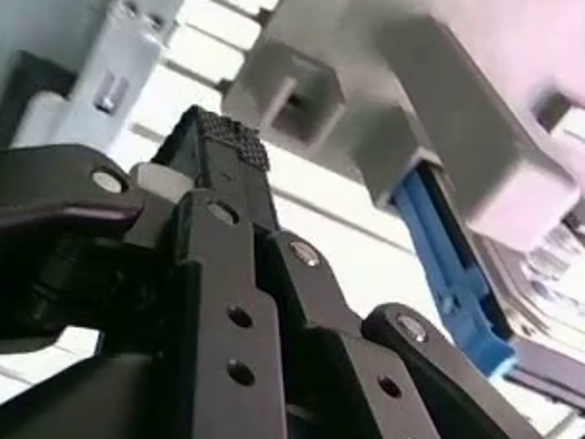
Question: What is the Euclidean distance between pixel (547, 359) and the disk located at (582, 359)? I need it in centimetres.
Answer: 1.3 cm.

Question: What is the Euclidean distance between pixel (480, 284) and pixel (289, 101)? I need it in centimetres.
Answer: 12.4 cm.

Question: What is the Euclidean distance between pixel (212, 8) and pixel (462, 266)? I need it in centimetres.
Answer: 16.2 cm.

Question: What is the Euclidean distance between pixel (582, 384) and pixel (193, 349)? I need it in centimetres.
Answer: 23.7 cm.

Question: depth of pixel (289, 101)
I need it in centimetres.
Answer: 35.8 cm.

